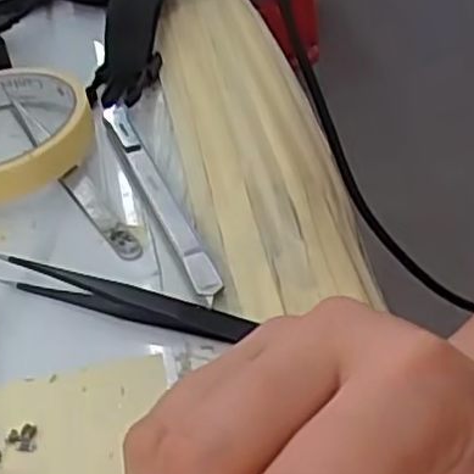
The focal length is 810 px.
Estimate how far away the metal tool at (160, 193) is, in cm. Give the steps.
Edges: (108, 108), (214, 297)
True size across the line of sight ≈ 9.0 cm
Apparent size = √((214 - 108)² + (297 - 108)²) = 217 px
Distance = focal length × true size / apparent size = 810 × 9.0 / 217 = 33.6 cm
